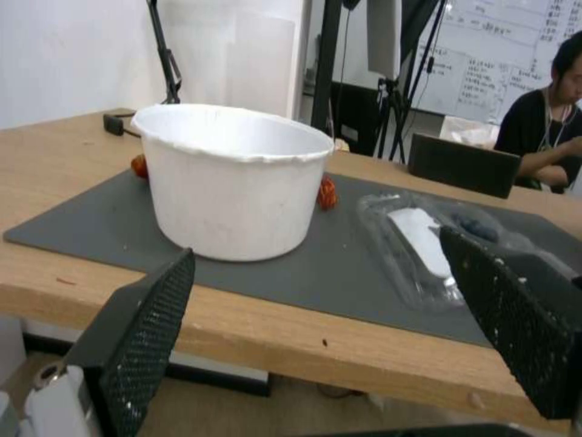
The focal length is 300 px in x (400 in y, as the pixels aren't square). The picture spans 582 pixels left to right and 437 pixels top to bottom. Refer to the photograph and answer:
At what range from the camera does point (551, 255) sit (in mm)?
439

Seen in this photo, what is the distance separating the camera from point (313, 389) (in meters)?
1.168

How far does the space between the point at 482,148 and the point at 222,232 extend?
0.654 meters

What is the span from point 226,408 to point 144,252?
2.937 feet

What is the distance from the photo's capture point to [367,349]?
0.789 ft

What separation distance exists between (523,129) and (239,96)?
178.9 centimetres

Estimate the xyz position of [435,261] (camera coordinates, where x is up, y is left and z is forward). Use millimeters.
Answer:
(-32, -152, 307)

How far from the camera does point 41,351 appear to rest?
113.3 cm

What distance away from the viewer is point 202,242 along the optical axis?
295 mm

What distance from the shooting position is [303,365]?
9.28 inches

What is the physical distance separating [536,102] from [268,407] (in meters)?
1.918

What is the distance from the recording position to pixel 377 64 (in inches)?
56.71

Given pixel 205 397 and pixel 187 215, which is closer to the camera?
pixel 187 215

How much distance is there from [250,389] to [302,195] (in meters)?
0.962

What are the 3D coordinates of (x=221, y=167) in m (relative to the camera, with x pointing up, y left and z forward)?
(0.035, 0.060, 0.256)

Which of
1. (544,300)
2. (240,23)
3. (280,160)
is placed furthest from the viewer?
(240,23)

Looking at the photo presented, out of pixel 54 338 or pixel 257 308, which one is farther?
pixel 54 338

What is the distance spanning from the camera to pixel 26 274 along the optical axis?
0.250 meters

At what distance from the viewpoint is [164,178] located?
28.3 cm

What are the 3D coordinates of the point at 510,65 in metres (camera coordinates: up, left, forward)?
(0.928, -1.751, 2.323)

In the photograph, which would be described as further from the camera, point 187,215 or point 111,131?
point 111,131

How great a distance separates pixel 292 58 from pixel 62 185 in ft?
1.779

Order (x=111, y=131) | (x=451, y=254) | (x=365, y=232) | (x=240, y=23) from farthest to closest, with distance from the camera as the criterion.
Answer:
(x=240, y=23) → (x=111, y=131) → (x=365, y=232) → (x=451, y=254)
